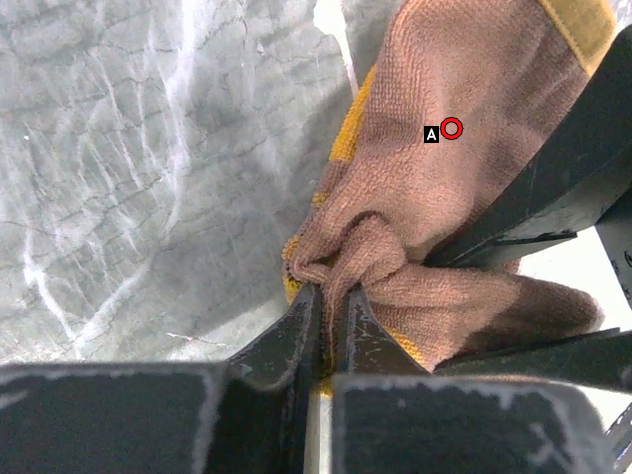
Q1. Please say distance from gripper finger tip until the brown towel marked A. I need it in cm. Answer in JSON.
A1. {"answer_cm": 6.7}

